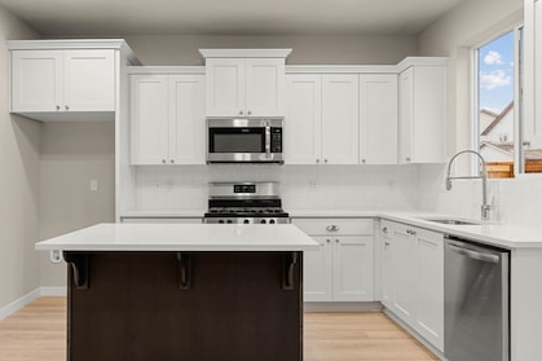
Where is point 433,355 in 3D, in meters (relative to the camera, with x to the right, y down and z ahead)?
(1.11, 1.20, 3.60)

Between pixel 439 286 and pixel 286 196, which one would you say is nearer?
pixel 439 286

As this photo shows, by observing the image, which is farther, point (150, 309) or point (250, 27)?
point (250, 27)

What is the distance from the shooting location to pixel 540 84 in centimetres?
287

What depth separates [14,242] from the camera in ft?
14.8

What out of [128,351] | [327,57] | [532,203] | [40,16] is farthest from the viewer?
[327,57]

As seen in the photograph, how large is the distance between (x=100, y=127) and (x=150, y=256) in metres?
2.99

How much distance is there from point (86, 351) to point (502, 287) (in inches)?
82.6

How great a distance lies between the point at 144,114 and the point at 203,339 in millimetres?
2893

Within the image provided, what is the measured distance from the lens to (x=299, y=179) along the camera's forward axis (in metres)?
5.40

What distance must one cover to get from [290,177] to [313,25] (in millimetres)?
1530

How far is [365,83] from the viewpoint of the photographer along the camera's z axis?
518 centimetres

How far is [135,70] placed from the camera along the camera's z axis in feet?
16.2

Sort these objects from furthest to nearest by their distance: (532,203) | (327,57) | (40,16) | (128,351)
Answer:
(327,57), (40,16), (532,203), (128,351)

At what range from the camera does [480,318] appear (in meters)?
2.82

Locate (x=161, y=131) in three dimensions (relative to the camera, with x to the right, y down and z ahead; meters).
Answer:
(-1.08, -0.48, 4.97)

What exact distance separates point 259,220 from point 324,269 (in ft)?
2.43

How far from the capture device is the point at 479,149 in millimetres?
4625

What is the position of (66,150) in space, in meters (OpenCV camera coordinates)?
(-2.11, -0.31, 5.16)

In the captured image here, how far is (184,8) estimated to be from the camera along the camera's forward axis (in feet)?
14.9

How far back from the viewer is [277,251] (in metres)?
2.47

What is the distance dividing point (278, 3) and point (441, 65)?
5.30ft

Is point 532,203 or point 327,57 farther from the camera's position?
point 327,57
